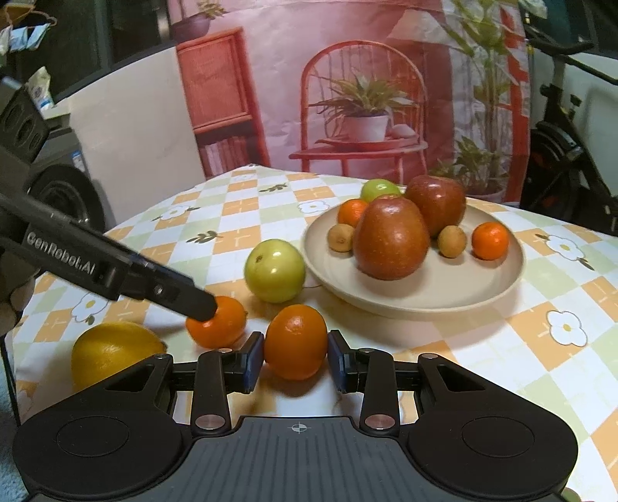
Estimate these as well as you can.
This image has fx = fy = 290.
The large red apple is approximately 5.5 cm in width.
